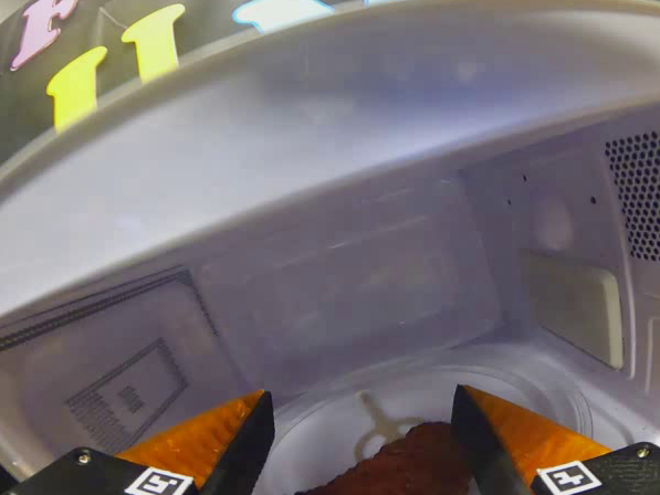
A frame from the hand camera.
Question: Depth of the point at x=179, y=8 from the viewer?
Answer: 0.468 m

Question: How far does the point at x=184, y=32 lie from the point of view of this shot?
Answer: 0.464 m

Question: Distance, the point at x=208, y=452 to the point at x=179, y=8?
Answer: 0.721 m

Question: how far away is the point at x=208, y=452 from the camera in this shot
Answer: 0.090 m

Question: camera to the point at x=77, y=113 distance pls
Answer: 0.473 m

